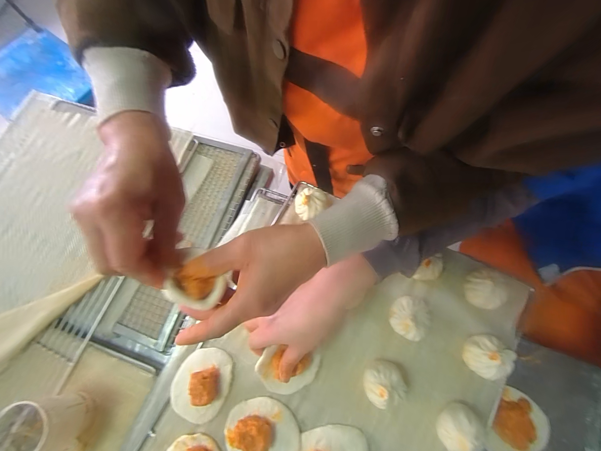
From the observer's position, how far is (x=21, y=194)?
0.533 metres

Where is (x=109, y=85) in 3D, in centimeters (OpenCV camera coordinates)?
(-16.0, -11.8, 21.7)

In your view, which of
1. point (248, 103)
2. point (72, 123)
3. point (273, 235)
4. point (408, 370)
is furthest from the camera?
point (72, 123)

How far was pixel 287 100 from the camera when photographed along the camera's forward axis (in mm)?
269

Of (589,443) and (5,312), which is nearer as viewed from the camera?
(589,443)

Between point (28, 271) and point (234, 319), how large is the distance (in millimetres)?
537

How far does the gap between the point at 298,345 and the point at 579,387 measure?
0.436 meters

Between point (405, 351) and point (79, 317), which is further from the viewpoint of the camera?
point (79, 317)

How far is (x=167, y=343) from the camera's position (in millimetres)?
422

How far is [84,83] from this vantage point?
57.75 inches

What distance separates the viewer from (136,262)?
7.45 inches

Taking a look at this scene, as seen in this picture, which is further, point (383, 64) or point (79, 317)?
point (79, 317)

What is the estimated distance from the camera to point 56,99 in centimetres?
62.1

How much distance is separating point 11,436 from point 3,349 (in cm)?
18.2

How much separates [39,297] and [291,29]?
581 millimetres

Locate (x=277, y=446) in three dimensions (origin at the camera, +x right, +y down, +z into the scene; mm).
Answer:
(-30, 289, 337)

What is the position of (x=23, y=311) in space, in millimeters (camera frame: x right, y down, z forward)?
(-471, 146, 439)

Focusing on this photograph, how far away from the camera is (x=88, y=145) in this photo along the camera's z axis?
1.835ft

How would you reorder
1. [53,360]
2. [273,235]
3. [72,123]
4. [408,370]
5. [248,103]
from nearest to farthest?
[273,235] → [248,103] → [408,370] → [53,360] → [72,123]

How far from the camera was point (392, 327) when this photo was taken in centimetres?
35.5

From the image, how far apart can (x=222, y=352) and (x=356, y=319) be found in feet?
0.671

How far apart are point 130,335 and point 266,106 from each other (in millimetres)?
423

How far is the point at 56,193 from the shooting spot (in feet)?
1.728
